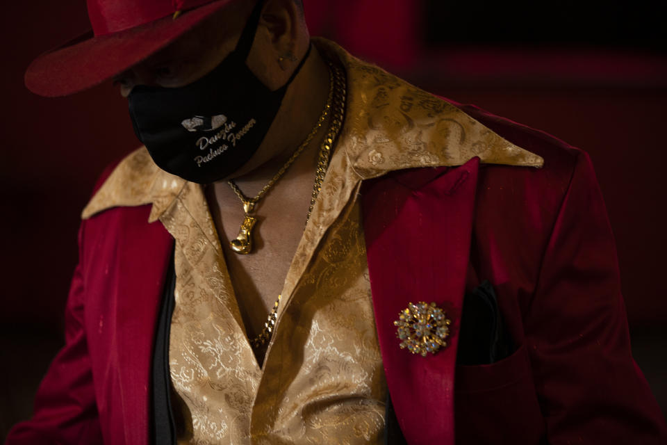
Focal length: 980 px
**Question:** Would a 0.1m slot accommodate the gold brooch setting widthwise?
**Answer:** Yes.

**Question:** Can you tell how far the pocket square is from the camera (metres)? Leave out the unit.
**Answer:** 0.859

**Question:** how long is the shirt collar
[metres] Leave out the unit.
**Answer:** 0.413

